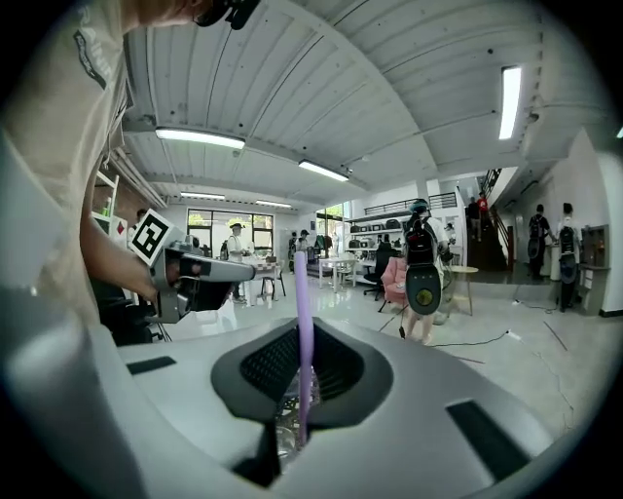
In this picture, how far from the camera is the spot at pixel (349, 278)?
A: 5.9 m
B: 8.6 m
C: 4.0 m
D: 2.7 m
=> C
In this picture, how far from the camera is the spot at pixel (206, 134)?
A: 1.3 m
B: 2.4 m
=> A
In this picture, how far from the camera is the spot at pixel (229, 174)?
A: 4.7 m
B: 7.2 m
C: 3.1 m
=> C
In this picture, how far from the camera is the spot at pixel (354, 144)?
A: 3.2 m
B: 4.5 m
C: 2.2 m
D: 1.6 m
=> C
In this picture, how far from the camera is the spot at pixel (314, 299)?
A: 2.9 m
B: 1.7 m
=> A
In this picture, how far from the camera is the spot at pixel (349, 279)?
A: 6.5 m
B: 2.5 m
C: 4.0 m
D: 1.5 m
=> C
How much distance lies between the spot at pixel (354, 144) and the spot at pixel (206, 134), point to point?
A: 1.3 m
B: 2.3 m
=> B
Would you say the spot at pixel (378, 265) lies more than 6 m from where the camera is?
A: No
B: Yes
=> A
